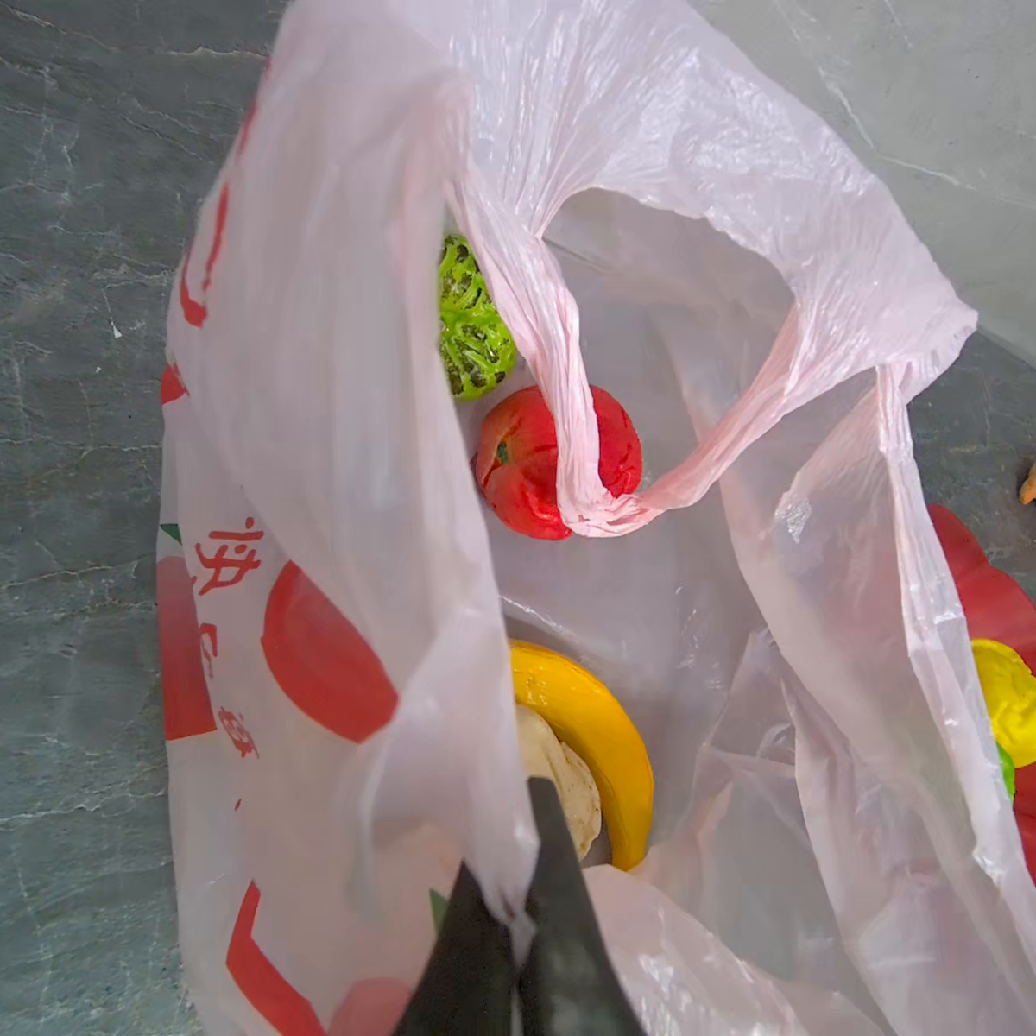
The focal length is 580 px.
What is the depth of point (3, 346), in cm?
21.2
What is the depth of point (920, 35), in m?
0.41
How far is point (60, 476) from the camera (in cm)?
20.8
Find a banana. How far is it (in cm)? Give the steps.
Location: (582, 710)
Edges: (534, 645), (649, 836)
Size in pixels = √((649 - 534)² + (836 - 645)²) = 223 px
Real size ≈ 9.7 cm
Depth = focal length × real size / size in pixels = 580 × 9.7 / 223 = 25.2 cm
